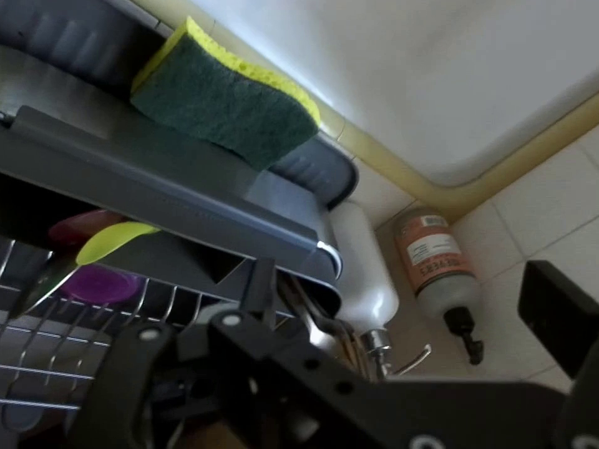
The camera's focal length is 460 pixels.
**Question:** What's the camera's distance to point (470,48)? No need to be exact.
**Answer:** 0.56m

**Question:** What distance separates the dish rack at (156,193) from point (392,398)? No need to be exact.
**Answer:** 0.24m

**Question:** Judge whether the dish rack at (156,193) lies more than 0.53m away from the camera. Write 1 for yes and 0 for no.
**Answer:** 0

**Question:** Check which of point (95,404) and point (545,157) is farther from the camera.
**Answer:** point (545,157)

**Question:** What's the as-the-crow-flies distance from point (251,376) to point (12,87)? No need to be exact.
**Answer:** 0.25m

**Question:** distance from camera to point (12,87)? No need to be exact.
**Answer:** 0.26m

